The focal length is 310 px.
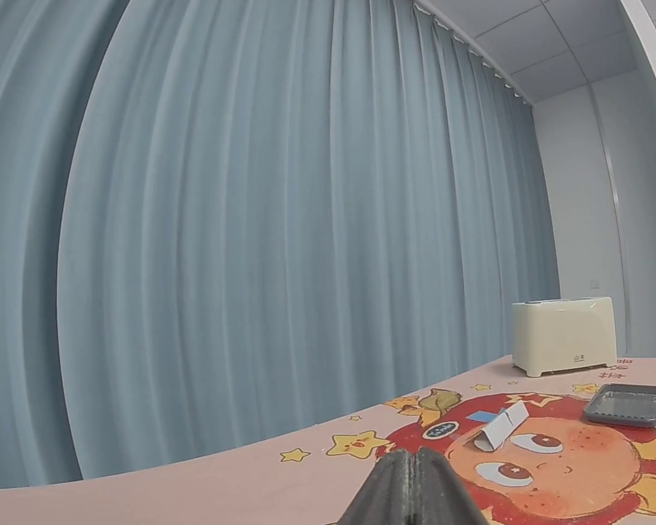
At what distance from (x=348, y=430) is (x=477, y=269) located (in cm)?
142.9

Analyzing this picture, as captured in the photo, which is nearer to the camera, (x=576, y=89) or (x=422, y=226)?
(x=422, y=226)

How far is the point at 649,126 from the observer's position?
1.619 m

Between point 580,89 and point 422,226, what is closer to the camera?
point 422,226

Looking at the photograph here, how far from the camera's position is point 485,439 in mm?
302

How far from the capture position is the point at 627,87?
5.762 feet

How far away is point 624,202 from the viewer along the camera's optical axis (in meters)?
1.824

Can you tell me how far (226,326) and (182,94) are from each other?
0.739m

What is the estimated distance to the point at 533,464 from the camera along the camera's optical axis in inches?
8.98

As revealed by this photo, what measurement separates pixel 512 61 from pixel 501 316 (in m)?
2.164

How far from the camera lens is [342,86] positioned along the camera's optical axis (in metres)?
1.256

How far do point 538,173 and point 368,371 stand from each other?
8.128 ft

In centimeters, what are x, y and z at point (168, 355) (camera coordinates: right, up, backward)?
(-44.3, -23.9, -80.5)

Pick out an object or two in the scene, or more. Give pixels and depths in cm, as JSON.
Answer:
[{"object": "dark tray-like plate", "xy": [622, 402], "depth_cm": 29.0}]

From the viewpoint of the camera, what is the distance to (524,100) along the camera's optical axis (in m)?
2.499

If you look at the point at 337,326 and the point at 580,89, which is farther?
the point at 580,89

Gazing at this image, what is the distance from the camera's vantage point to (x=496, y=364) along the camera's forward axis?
26.77 inches

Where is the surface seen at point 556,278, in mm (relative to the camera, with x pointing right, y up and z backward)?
(1991, -103, -2256)
